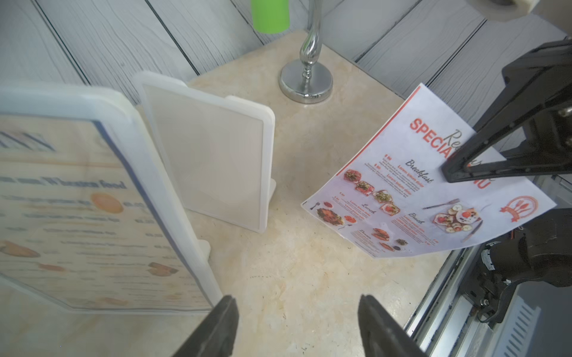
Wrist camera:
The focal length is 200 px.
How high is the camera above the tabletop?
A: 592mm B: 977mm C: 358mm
C
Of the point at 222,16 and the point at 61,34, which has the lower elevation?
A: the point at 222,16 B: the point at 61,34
A
